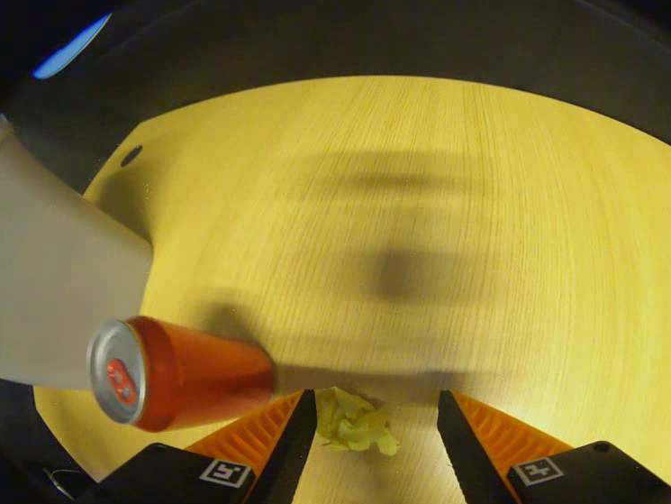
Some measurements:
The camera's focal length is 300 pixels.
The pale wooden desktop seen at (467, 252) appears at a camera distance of 20.1 cm.
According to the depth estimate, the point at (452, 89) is 29.2 cm from the camera.
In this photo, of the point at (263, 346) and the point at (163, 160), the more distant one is the point at (163, 160).
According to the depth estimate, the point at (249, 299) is 22.1 cm from the camera.
